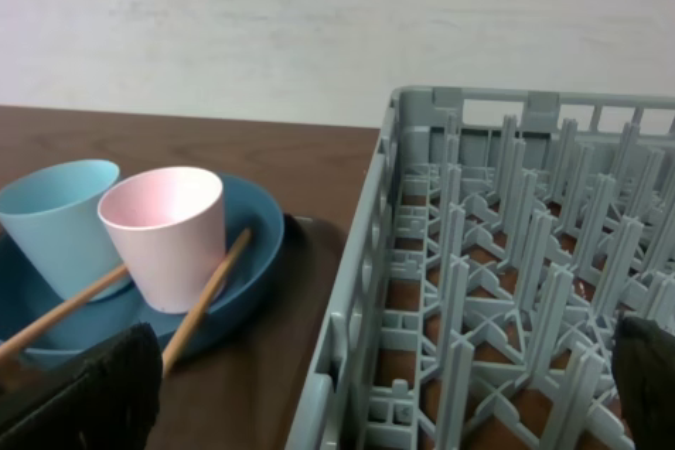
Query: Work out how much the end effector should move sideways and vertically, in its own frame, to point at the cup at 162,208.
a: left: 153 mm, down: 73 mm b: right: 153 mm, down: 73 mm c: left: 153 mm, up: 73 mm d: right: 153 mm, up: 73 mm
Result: a
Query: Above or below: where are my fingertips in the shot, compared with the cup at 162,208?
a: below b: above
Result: a
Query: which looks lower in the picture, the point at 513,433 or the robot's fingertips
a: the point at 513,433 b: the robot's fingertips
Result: a
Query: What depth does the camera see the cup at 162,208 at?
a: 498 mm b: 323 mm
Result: b
